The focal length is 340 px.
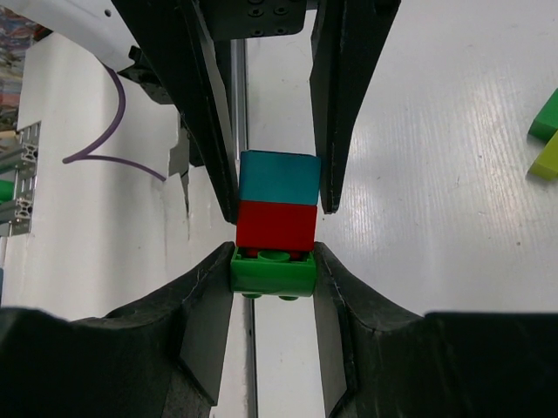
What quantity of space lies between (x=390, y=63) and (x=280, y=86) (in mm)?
142

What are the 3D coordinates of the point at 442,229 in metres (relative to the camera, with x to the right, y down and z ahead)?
(0.153, 0.022, 0.333)

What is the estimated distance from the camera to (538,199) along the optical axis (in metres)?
0.301

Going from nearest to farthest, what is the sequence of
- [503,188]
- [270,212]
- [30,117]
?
[270,212], [503,188], [30,117]

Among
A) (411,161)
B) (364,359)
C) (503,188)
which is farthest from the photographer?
(411,161)

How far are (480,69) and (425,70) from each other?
0.054 meters

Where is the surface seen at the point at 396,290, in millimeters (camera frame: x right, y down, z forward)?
(111, 84, 343)

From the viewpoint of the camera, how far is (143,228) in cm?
53.8

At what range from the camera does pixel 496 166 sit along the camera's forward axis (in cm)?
32.0

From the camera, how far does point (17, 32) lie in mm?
1813

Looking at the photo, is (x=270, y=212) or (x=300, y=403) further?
(x=300, y=403)

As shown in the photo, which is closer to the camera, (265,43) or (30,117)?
(265,43)

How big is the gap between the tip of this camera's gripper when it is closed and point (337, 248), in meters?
0.239

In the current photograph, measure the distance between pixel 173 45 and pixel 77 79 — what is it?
74.3 cm

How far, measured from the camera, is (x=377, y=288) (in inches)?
13.87

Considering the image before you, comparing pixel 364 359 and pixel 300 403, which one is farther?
pixel 300 403

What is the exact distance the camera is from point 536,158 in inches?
11.07

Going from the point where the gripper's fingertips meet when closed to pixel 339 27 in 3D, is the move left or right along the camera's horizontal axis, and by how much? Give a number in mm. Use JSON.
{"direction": "right", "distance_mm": 20}

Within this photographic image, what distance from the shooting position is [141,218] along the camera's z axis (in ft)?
1.785

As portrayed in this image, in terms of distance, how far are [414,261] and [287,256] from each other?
0.244m

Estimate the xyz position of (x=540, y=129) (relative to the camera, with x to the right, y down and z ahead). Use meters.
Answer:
(0.220, -0.068, 0.293)

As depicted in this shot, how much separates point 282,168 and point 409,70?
31.3 cm

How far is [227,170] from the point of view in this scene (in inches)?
4.78

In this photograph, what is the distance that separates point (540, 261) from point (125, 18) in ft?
1.136

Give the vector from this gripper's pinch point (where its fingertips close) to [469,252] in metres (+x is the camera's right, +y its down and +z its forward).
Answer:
(0.178, 0.024, 0.170)

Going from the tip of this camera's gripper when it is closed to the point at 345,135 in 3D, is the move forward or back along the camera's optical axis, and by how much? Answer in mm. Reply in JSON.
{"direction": "back", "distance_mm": 32}

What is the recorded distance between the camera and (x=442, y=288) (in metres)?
0.324
